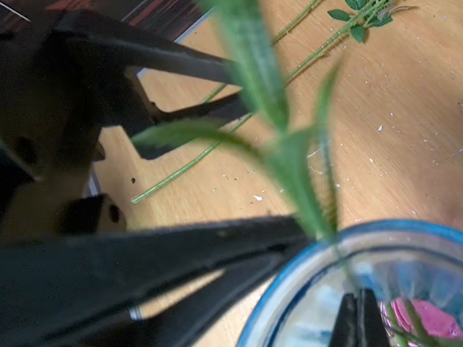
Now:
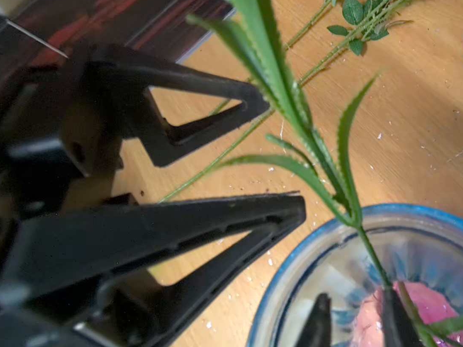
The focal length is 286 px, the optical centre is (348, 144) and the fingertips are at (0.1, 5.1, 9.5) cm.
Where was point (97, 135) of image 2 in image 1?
[61, 124]
